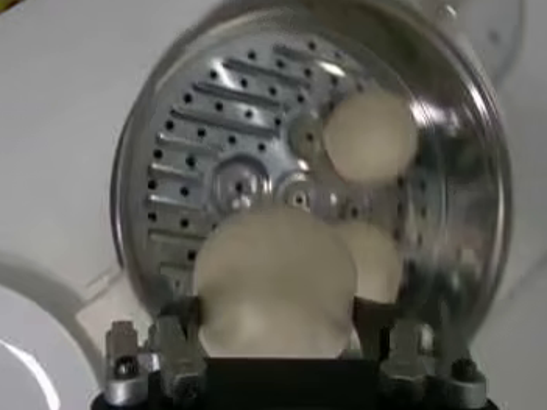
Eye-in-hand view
Question: How much greater is the camera distance to pixel x=543, y=50 than to pixel x=169, y=170? Use inches. Tell me briefly.
Answer: Roughly 12.0 inches.

Question: What depth would a depth sensor at the camera report for pixel x=167, y=25? Use inches. Tell me briefly.
Answer: 20.5 inches from the camera.

Question: So how far away from us is pixel x=112, y=181 in this picture? Use inches. Tell me briefly.
Answer: 12.5 inches, roughly.

Question: Using depth, how far is pixel x=167, y=25 from pixel x=543, y=50? Use inches. Tell me briefly.
Answer: Best guess: 19.7 inches.

Question: Estimate the camera's range to pixel x=441, y=254. Use inches. Tell me briefly.
Answer: 16.6 inches.

Question: Along the viewing direction, how far away is pixel x=515, y=318? Use inches. Tell me briefly.
Answer: Close to 25.0 inches.

Question: From where this photo was taken, how far away is pixel x=530, y=320? Use inches. Answer in a sentence.
Answer: That's 24.2 inches.

